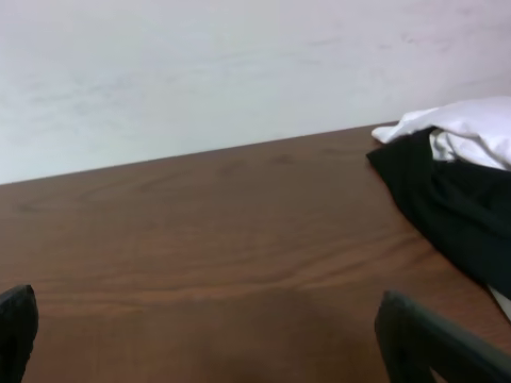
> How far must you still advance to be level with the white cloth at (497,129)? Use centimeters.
26 cm
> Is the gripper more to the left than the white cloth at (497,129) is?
yes
